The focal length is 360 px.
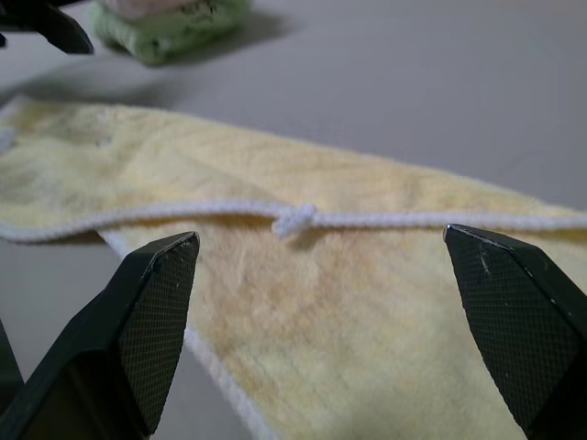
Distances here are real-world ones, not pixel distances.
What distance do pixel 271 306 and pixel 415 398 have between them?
2.94 inches

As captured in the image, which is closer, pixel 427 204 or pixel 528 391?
pixel 528 391

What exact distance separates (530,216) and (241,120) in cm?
21.7

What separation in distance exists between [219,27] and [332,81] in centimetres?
17.7

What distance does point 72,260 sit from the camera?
213 millimetres

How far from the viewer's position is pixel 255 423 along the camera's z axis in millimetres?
145

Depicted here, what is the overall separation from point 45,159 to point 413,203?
278mm

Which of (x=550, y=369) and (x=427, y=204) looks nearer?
(x=550, y=369)

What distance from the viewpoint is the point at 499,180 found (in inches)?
8.97

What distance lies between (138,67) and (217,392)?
36.0 cm

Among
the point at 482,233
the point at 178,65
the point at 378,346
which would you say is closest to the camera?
the point at 482,233

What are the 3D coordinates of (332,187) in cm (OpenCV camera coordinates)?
(2.8, -2.0, 23.4)

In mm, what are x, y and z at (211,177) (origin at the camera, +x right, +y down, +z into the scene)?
(-50, -27, 237)

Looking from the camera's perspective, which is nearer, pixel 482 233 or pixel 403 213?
pixel 482 233

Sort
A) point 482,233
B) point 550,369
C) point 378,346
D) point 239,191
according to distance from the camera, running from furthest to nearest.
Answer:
1. point 239,191
2. point 378,346
3. point 482,233
4. point 550,369

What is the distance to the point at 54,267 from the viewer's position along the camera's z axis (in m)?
0.21

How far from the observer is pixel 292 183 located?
23.6cm

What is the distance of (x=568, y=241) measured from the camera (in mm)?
192

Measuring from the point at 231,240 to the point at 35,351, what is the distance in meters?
0.11

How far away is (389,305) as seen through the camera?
0.573ft

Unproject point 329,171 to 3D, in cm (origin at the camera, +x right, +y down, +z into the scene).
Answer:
(2.8, -3.2, 24.6)

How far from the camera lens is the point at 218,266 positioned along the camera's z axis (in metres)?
0.20

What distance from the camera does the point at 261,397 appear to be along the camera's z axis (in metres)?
0.15
